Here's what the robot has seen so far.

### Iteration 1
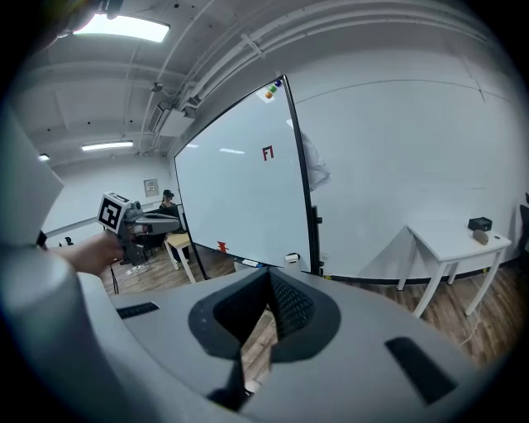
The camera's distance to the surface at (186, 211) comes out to 109.0 centimeters.
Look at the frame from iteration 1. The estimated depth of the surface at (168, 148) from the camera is 323.6 centimeters.

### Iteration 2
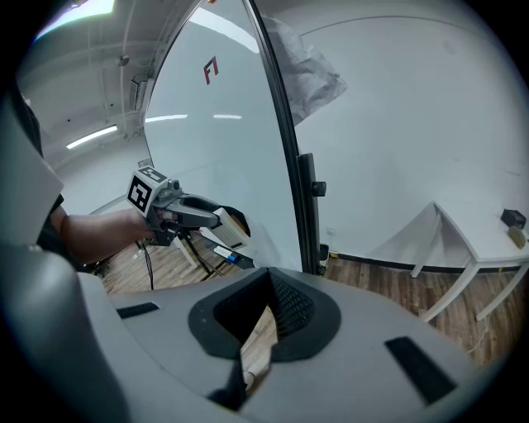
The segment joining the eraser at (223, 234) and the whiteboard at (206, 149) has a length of 23.7 centimeters.
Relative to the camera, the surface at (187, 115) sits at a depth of 28.8 centimeters.
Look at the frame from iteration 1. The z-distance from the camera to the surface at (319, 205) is 130.1 centimeters.
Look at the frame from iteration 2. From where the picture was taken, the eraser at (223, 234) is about 25.9 centimeters away.
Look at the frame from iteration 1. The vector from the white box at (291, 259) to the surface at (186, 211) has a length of 107.8 centimeters.
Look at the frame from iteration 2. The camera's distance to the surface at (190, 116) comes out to 28.3 centimeters.
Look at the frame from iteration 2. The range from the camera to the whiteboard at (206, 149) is 30.6 centimeters.
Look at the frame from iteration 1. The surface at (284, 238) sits 56.6 centimeters from the camera.
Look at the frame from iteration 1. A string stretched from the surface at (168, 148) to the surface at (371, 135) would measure 499.0 centimeters.
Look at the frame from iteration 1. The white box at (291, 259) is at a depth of 50.2 centimeters.
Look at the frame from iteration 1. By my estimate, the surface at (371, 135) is 87.4 centimeters from the camera.
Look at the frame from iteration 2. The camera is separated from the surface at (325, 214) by 113.3 centimeters.
